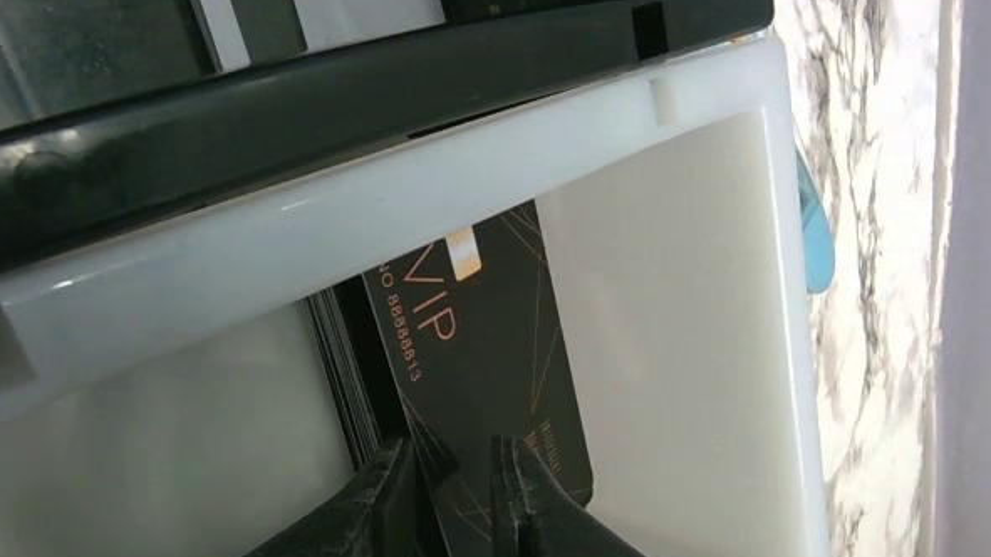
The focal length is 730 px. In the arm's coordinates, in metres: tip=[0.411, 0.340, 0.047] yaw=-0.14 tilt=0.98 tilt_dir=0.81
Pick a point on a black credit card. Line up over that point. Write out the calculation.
Black credit card: at (493, 356)
Spot straight below the gripper: (430, 441)
Gap right in the image ≈ 0.017 m
Gap up in the image ≈ 0.018 m
Image right, in the arm's axes = (cos(yaw), sin(yaw)) = (cos(-0.14), sin(-0.14)) = (0.990, -0.140)
Image up, in the arm's axes = (-sin(yaw), cos(yaw)) = (0.140, 0.990)
Move = gap right × image right + gap up × image up = 0.017 × (0.990, -0.140) + 0.018 × (0.140, 0.990) = (0.019, 0.015) m
New position = tip + move = (0.411, 0.340) + (0.019, 0.015) = (0.430, 0.355) m
Length of the move = √(0.019² + 0.015²) = 0.024 m
Lined up before the move (within 0.02 m)? 0.024 ≥ 0.02, so no
